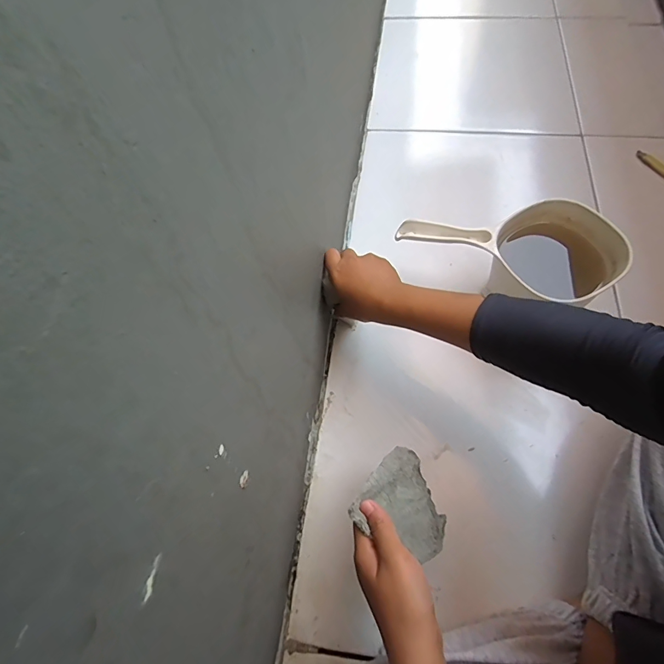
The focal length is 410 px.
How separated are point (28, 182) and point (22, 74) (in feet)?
0.087

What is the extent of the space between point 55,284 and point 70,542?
0.268 ft

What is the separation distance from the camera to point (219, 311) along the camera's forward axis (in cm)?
23.1

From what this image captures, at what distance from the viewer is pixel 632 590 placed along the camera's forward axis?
1.101 feet

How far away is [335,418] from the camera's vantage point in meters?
0.534

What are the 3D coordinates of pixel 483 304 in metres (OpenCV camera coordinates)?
(0.140, -0.026, 0.364)

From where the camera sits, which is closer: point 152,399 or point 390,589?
point 152,399

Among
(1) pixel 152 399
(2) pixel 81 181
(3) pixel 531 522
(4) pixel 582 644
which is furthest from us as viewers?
(3) pixel 531 522

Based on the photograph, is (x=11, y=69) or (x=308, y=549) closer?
(x=11, y=69)

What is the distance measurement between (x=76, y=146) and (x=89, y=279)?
4.0 centimetres

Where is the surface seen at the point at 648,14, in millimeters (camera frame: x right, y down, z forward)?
(735, -737, 870)

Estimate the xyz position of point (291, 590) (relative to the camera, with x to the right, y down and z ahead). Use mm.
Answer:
(-42, 279, 457)

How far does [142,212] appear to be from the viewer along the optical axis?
15.8 centimetres

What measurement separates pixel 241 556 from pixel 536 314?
0.295m

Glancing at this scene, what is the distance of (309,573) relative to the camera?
1.522 ft

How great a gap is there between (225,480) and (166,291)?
0.459ft

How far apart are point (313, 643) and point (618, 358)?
406mm

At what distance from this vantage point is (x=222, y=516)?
263mm

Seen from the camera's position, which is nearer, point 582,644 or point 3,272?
point 3,272

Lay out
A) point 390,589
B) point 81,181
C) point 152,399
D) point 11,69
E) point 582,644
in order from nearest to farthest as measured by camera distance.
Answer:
point 11,69 → point 81,181 → point 152,399 → point 390,589 → point 582,644

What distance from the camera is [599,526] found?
0.389m

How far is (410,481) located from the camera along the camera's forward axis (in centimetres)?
39.7

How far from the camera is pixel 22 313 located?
114mm
